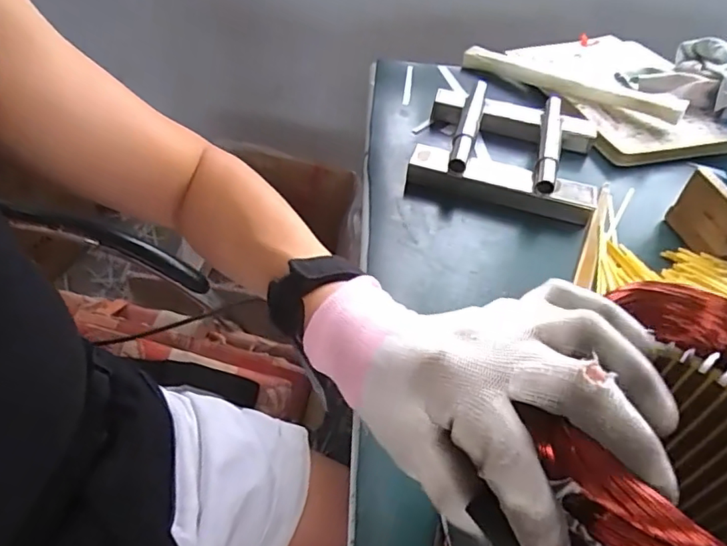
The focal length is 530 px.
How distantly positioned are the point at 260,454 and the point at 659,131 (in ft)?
1.968

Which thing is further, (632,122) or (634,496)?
(632,122)

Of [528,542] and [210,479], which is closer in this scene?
[528,542]

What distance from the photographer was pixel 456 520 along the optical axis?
21.4 centimetres

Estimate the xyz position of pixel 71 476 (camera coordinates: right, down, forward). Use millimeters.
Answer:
(-193, 134, 352)

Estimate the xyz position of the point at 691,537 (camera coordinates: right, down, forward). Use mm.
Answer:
(109, 88, 178)

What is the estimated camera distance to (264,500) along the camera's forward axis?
1.620 ft

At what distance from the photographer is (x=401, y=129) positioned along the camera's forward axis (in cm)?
65.5

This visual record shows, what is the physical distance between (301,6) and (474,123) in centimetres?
124.9

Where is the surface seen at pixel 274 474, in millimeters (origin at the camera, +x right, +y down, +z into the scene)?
(-84, 189, 503)

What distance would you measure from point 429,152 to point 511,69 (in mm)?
256

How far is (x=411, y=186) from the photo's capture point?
22.68 inches

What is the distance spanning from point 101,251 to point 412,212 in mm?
354

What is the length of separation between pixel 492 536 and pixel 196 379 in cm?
45.2

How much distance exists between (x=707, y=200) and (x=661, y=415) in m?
0.420

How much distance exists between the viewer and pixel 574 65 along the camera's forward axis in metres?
0.800

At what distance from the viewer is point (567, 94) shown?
686 millimetres

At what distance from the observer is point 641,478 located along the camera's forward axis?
183 millimetres

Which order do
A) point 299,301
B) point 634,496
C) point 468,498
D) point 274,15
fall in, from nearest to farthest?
point 634,496, point 468,498, point 299,301, point 274,15

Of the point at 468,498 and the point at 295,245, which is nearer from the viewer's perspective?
the point at 468,498

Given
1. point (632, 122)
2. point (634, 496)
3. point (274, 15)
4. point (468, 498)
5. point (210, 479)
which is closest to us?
point (634, 496)

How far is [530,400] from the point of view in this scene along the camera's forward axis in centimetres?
19.7

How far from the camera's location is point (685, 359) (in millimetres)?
269
